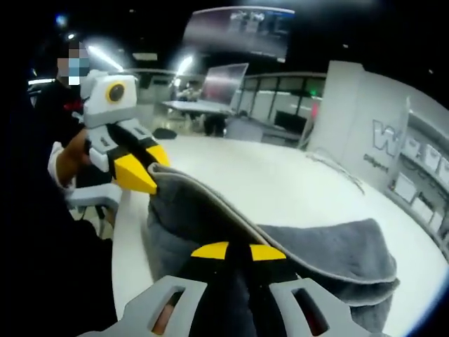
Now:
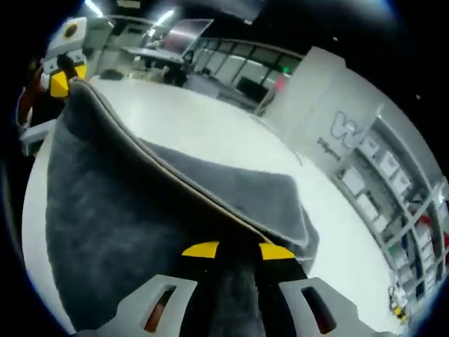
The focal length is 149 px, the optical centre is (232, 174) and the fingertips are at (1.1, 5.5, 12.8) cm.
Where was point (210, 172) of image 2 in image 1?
[315, 239]
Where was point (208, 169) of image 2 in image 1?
[313, 236]
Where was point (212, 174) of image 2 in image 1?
[318, 241]
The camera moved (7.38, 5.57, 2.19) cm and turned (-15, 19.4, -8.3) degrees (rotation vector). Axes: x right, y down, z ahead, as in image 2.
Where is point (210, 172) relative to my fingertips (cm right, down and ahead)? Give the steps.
Match in image 1: (315, 239)
Lens distortion: too large to triangulate
Estimated depth: about 19.0 cm
Right of the camera = (x - centre x) * depth / focal length = (210 - 232) * 19.0 / 149 = -2.8 cm
Down from the camera = (y - centre y) * depth / focal length = (172 - 174) * 19.0 / 149 = -0.3 cm
From the fingertips = (right, down, depth) - fingertips = (-2.8, -0.3, 19.0) - (1.1, 5.5, 12.8) = (-3.9, -5.8, 6.2) cm
Between the fingers? no
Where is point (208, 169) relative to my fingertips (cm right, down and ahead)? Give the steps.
Match in image 1: (313, 236)
Lens distortion: too large to triangulate
Estimated depth: about 19.3 cm
Right of the camera = (x - centre x) * depth / focal length = (208 - 232) * 19.3 / 149 = -3.1 cm
Down from the camera = (y - centre y) * depth / focal length = (169 - 174) * 19.3 / 149 = -0.6 cm
From the fingertips = (right, down, depth) - fingertips = (-3.1, -0.6, 19.3) - (1.1, 5.5, 12.8) = (-4.2, -6.1, 6.5) cm
Between the fingers? no
